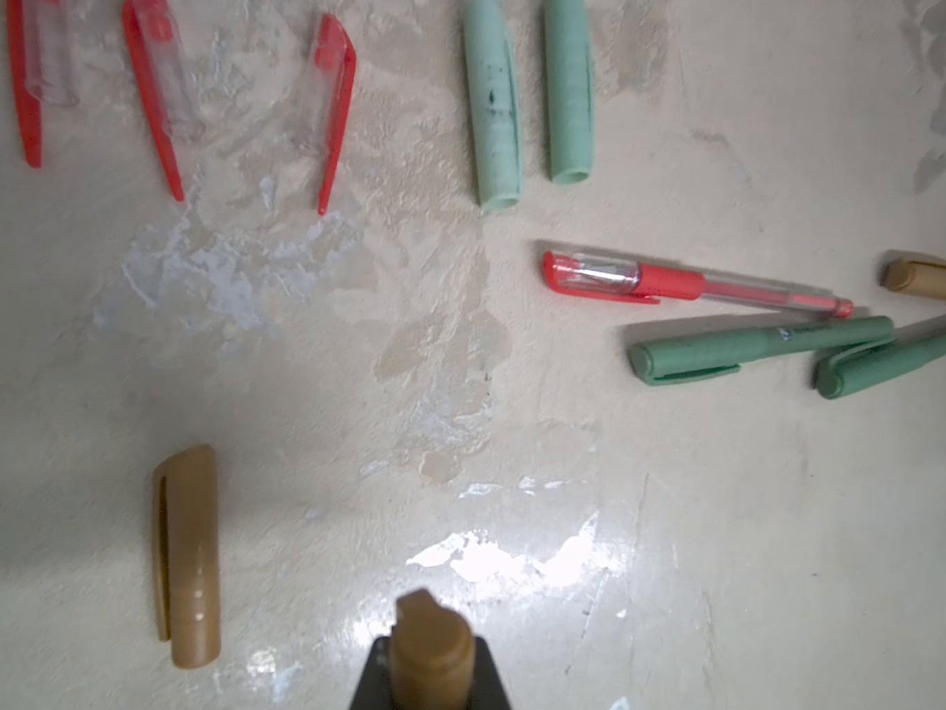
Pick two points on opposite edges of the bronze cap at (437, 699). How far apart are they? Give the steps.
Physical size: about 1.1 cm
Endpoints: (392, 695), (468, 702)
Apparent size = sqrt((468 - 392)^2 + (702 - 695)^2) = 76 px
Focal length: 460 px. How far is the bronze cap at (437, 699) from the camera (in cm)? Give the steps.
Depth = focal length * physical size / apparent size = 460 * 1.1 / 76 = 6.7 cm
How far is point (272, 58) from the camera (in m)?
0.138
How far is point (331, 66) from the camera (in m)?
0.138
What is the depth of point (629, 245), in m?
0.177
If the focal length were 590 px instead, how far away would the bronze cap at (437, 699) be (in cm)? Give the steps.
Depth = focal length * physical size / apparent size = 590 * 1.1 / 76 = 8.5 cm
